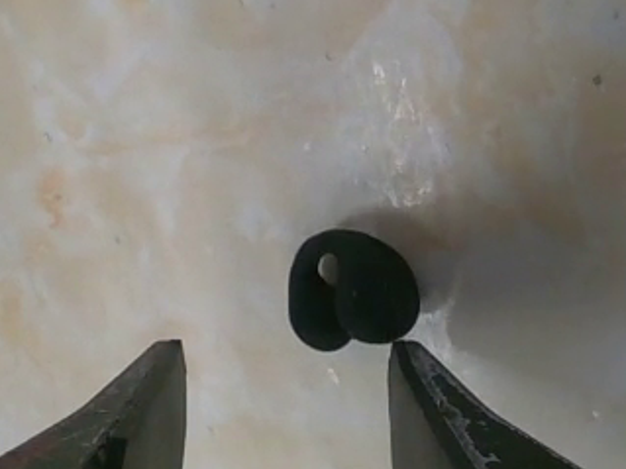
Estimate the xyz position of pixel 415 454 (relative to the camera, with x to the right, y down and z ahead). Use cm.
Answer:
(1.4, 3.0, 11.4)

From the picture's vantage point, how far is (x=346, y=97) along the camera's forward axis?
0.503 feet

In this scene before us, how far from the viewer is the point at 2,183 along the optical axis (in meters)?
0.22

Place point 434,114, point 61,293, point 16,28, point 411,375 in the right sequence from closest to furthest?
point 411,375
point 434,114
point 16,28
point 61,293

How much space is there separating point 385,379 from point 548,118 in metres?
0.06

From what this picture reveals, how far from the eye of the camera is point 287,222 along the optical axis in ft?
0.56

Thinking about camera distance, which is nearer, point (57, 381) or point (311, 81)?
point (311, 81)

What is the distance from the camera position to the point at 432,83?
142 millimetres

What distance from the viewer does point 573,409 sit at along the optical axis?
0.14 m

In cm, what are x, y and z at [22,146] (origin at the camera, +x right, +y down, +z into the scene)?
(-7.3, -2.2, 21.2)

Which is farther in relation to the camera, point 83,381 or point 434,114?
point 83,381

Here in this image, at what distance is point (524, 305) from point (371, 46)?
52mm

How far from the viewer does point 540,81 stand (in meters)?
0.13

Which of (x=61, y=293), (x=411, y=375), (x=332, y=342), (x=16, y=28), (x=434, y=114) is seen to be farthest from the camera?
(x=61, y=293)

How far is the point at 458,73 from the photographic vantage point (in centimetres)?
13.9

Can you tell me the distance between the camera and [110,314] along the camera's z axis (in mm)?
212

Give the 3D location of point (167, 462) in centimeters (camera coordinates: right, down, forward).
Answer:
(-2.1, 3.3, 12.3)

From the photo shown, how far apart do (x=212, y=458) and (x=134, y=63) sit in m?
0.10

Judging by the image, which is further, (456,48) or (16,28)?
(16,28)

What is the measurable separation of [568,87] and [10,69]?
0.448 feet

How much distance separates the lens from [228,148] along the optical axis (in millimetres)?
173

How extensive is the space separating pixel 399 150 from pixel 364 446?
64 mm
